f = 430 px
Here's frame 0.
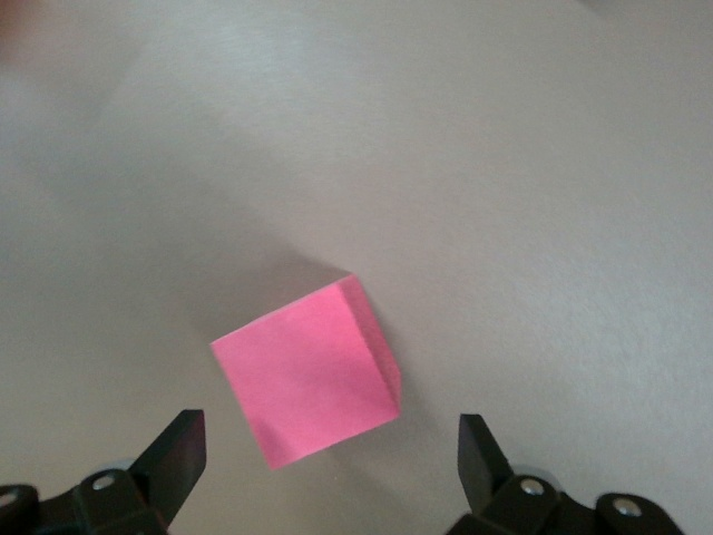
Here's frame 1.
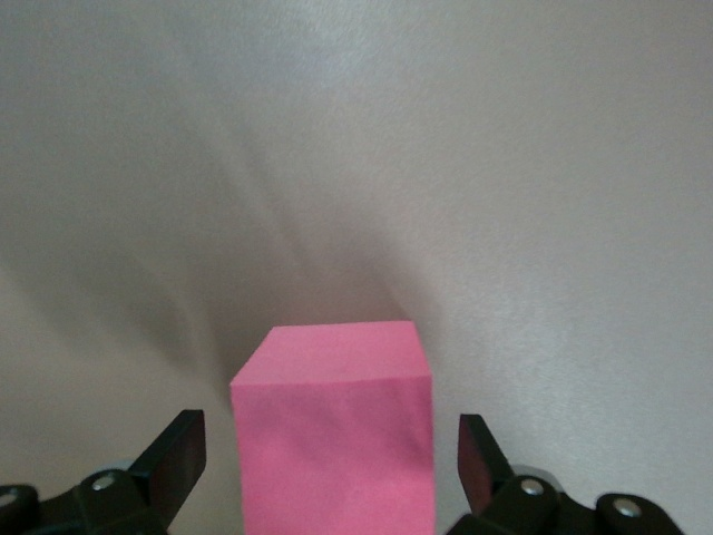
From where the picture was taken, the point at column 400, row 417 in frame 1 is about 4.9 in away.
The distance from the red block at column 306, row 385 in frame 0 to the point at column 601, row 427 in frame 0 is 6.3 in.
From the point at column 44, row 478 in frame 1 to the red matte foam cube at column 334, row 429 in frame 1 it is 6.3 in.
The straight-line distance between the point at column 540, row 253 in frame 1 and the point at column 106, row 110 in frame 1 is 7.2 in.
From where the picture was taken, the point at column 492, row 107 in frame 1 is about 6.6 in away.
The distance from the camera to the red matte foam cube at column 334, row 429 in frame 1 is 4.9 in.
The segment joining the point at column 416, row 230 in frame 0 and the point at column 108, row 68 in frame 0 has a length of 7.4 in.
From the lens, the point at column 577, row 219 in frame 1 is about 6.9 in away.
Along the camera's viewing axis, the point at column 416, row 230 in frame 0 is 8.8 in out.
